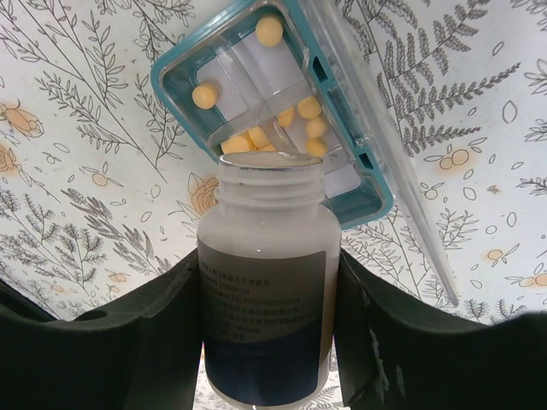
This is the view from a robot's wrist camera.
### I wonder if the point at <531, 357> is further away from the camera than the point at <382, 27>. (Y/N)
N

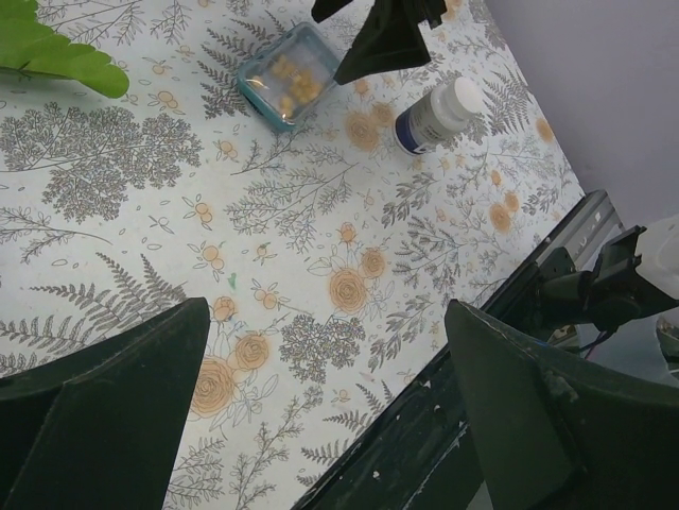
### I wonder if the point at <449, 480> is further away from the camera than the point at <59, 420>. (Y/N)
Y

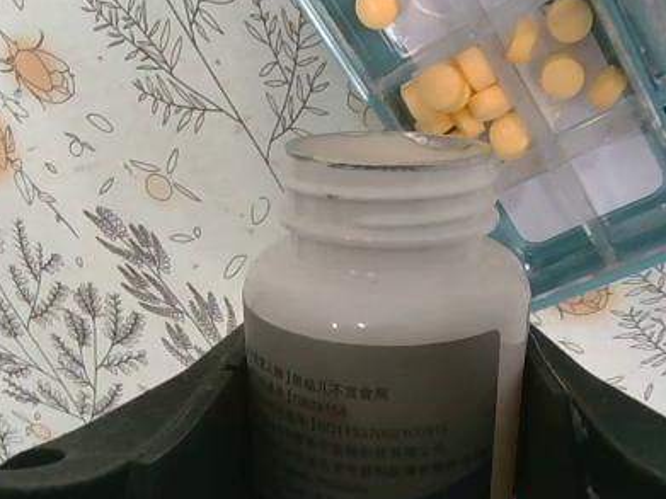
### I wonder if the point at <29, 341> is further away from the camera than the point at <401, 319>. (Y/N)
Y

